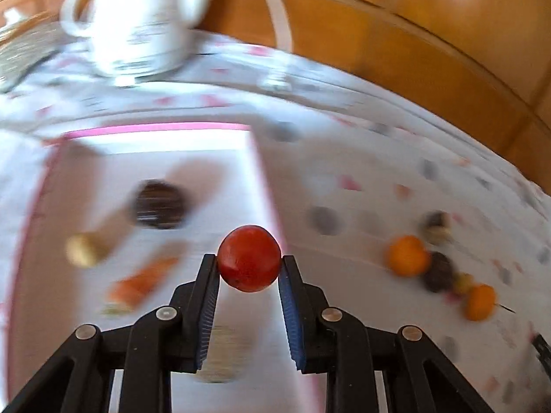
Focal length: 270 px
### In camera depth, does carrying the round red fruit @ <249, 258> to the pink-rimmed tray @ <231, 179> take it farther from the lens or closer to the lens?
farther

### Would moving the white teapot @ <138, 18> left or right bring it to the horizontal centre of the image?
right

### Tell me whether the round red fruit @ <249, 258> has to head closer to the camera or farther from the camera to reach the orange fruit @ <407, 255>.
farther

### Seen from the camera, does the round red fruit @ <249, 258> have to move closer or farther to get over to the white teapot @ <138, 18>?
farther

